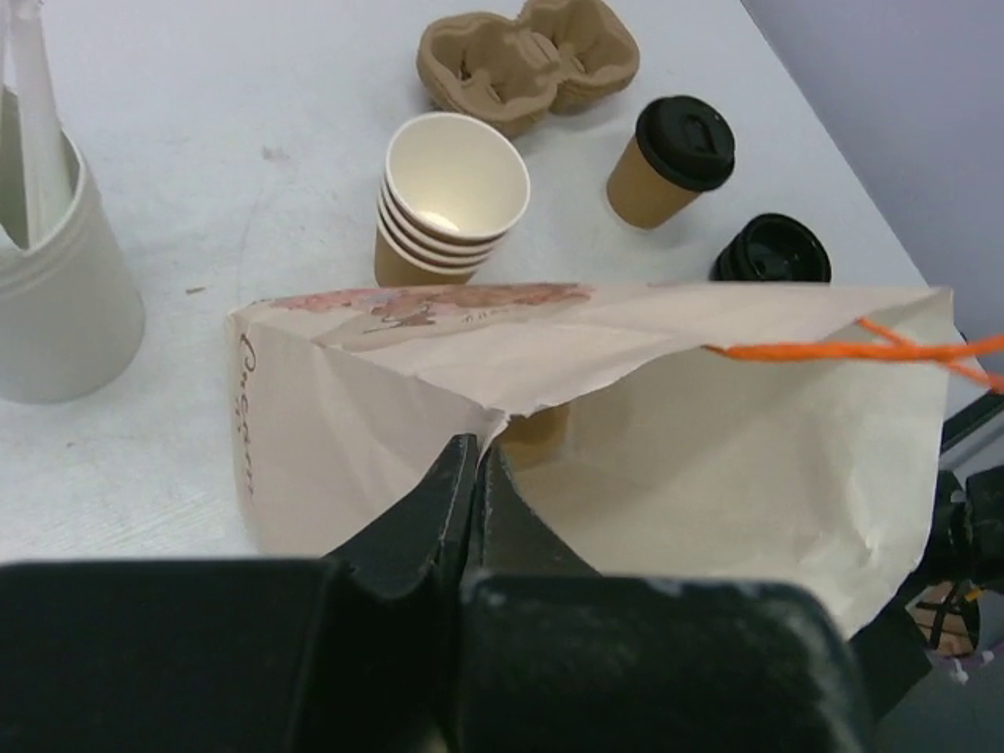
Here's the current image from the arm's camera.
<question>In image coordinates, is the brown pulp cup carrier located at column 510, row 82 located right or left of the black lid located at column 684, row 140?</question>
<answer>Left</answer>
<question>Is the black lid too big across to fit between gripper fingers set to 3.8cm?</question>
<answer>Yes</answer>
